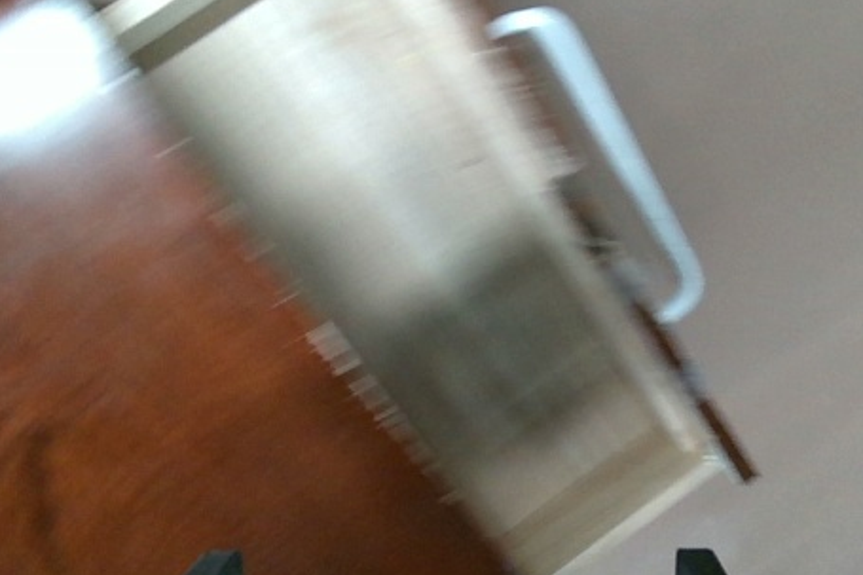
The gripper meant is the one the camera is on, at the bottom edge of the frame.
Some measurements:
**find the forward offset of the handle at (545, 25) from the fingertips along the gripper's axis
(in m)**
0.190 m

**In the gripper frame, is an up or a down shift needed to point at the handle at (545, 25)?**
up

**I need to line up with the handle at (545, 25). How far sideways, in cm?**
2.8 cm to the right

